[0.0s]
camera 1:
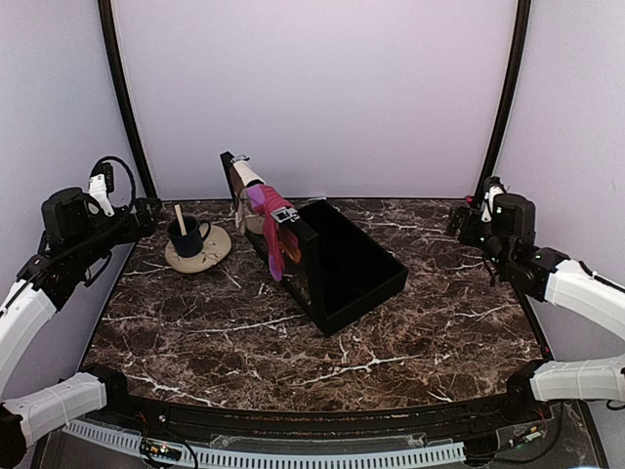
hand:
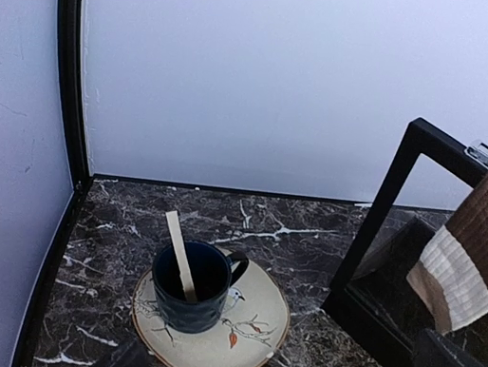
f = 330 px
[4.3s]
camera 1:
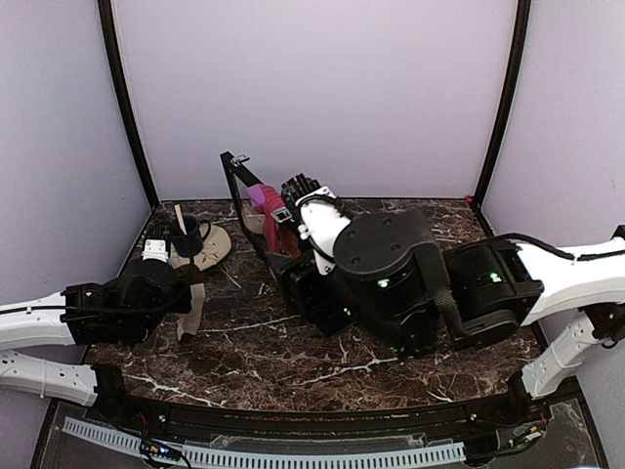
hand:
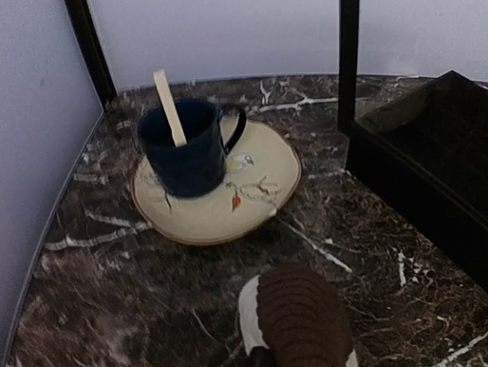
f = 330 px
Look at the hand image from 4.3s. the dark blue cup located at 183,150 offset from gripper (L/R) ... Left 3.5 inches
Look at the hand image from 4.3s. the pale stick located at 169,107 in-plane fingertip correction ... Left 4.8 inches, then up 0.9 inches
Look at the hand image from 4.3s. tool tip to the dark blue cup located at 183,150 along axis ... 9.0 inches
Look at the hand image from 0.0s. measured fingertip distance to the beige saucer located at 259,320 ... 13.4 inches
